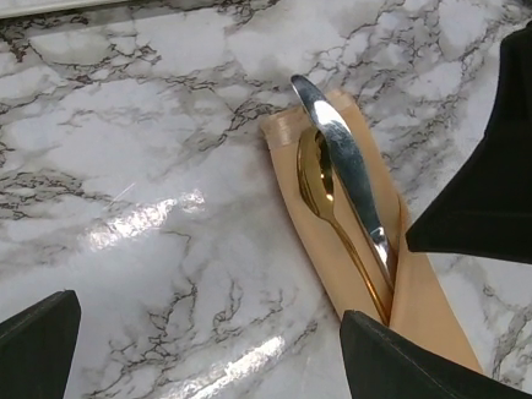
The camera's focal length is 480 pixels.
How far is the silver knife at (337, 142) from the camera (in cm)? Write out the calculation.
Actual size: about 12.7 cm
Edges: (307, 78), (394, 259)
Size in pixels = sqrt((394 - 307)^2 + (259 - 78)^2) = 201 px
Depth = focal length * actual size / size in pixels = 480 * 12.7 / 201 = 30.3 cm
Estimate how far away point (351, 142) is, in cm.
30.2
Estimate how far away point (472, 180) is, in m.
0.23
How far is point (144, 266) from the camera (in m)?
0.25
